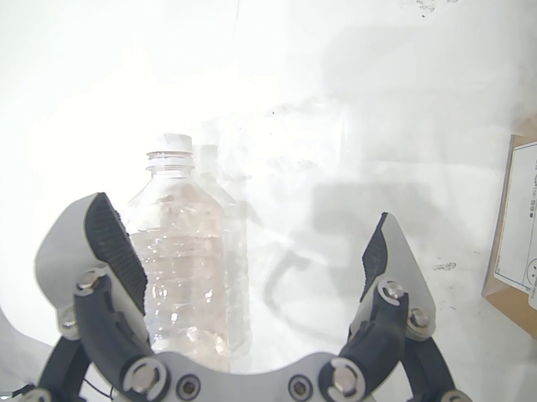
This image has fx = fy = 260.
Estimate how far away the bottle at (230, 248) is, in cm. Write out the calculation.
Real span: about 16.1 cm
Endpoints: (211, 145), (250, 347)
Span in pixels = sqrt((250 - 211)^2 + (347 - 145)^2) = 206 px
Distance = focal length * real span / span in pixels = 260 * 16.1 / 206 = 20.3 cm
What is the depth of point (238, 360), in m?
0.208
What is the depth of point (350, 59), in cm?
16.6
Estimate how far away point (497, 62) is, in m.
0.143
